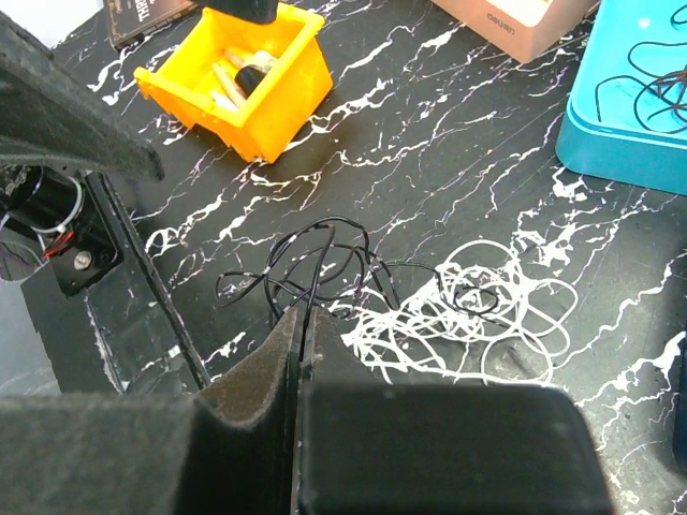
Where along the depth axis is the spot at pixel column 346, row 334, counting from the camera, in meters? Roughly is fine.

Depth: 0.36m.

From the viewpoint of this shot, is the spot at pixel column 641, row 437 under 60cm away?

Yes.

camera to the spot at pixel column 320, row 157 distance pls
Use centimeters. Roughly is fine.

The camera is 43cm from the spot at pixel column 320, row 157.

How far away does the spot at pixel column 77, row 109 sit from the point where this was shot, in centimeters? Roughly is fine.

10cm from the camera.

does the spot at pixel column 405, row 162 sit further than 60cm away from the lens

No.

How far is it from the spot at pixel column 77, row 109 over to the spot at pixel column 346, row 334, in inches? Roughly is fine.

It's about 11in.

